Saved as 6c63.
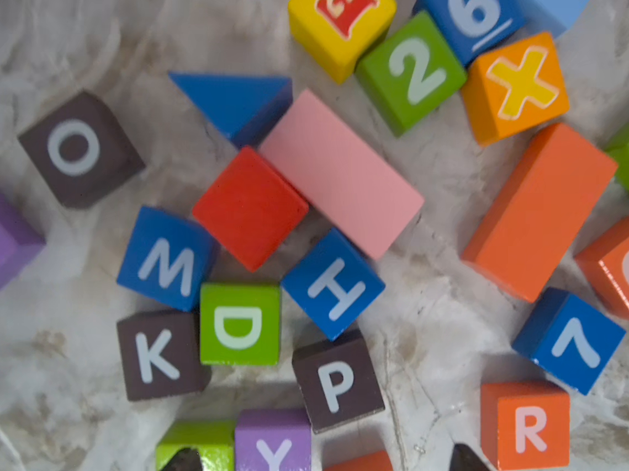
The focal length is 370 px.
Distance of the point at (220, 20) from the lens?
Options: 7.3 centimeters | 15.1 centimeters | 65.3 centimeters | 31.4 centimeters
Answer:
15.1 centimeters
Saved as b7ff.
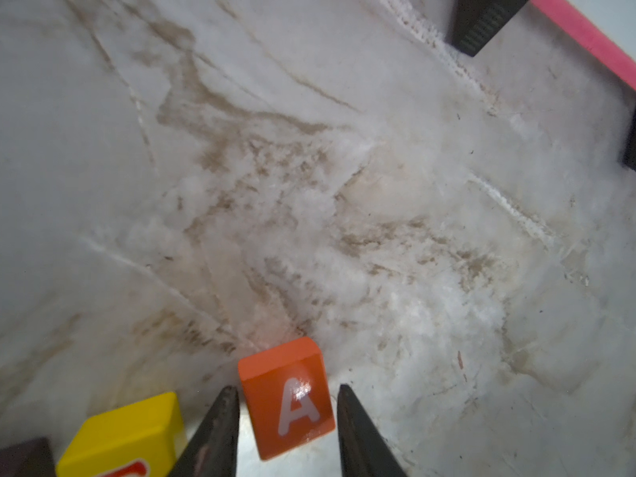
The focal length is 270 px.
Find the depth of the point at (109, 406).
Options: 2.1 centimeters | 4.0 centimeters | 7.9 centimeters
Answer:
7.9 centimeters
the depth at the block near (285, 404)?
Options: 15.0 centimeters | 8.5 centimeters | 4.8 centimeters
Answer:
8.5 centimeters
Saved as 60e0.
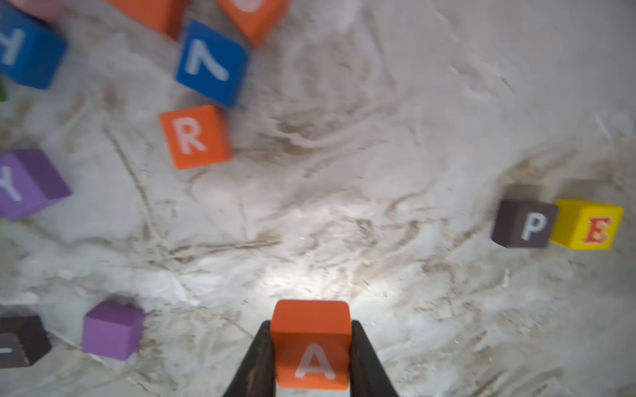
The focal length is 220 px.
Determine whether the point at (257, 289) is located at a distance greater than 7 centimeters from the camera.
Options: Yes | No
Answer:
Yes
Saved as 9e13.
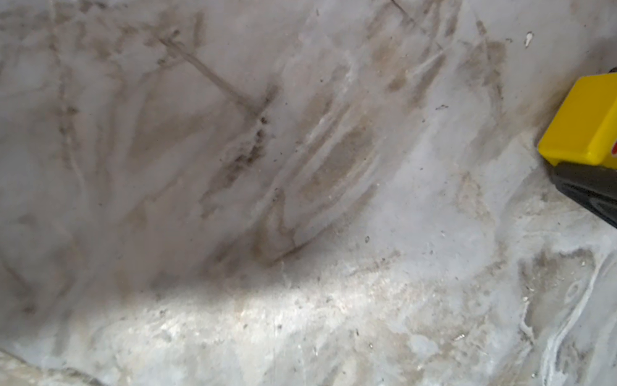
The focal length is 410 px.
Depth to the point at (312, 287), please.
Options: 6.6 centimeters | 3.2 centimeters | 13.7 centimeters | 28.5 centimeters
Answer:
13.7 centimeters
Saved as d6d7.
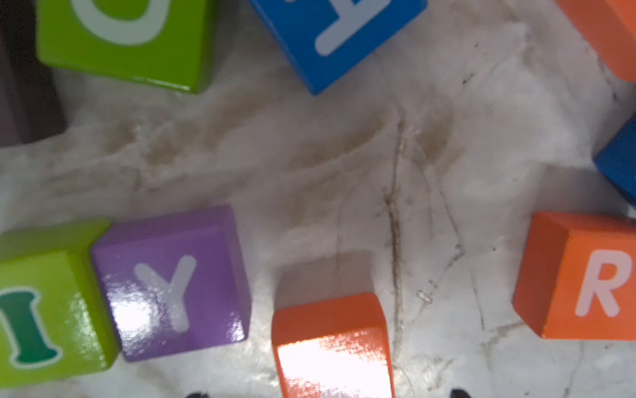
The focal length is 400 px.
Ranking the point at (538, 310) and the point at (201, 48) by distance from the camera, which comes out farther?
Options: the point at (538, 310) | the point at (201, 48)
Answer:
the point at (538, 310)
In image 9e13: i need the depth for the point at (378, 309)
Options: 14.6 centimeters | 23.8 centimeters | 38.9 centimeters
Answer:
14.6 centimeters
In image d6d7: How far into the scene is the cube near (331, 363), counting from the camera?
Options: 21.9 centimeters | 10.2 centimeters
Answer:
10.2 centimeters
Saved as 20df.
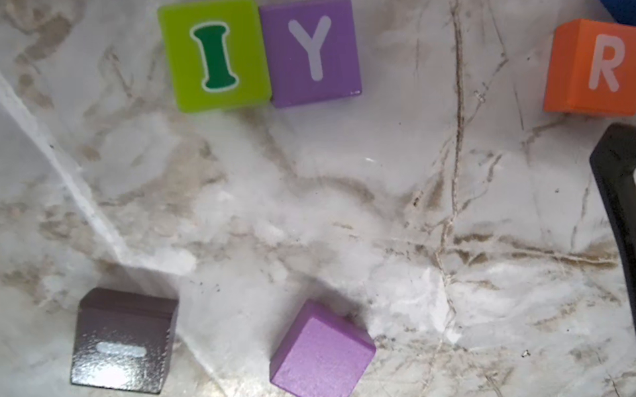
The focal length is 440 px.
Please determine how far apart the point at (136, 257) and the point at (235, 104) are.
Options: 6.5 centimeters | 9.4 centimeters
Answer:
6.5 centimeters
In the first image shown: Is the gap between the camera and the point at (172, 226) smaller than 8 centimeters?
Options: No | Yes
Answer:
No
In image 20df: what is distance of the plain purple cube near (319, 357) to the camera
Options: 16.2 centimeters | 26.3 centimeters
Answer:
16.2 centimeters
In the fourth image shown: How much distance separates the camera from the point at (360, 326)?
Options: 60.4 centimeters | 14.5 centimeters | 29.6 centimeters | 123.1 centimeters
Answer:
14.5 centimeters
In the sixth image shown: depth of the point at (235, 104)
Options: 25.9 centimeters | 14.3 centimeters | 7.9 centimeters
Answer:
14.3 centimeters
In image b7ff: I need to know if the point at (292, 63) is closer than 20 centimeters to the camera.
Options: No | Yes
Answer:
Yes
